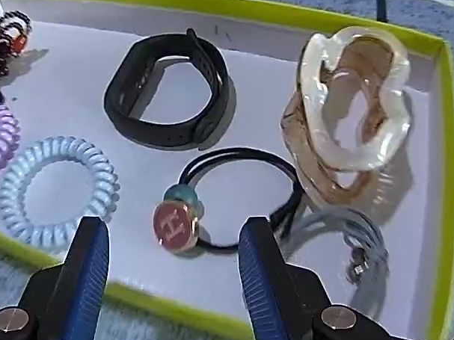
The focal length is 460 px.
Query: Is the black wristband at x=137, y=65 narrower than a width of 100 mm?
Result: yep
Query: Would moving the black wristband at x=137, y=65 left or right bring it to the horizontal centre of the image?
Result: right
